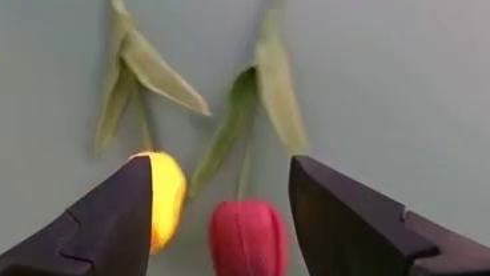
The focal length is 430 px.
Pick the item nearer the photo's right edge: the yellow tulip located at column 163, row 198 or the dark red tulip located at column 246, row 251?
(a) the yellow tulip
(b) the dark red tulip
(b)
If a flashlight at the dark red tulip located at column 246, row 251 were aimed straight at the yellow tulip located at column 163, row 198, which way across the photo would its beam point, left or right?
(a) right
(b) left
(b)
